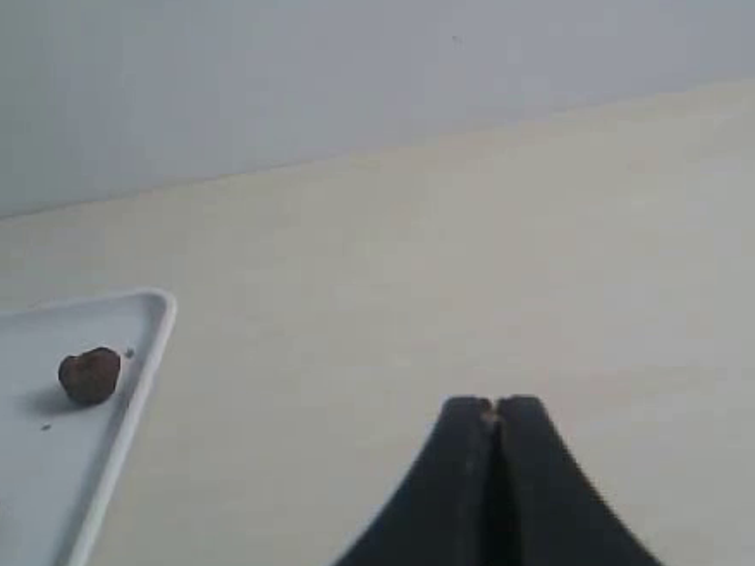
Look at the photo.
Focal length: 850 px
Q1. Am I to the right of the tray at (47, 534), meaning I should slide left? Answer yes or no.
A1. Yes

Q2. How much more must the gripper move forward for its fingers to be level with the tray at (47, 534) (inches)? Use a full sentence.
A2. In the pointing direction, the distance still to close between the jaws and the tray at (47, 534) is 7.9 inches.

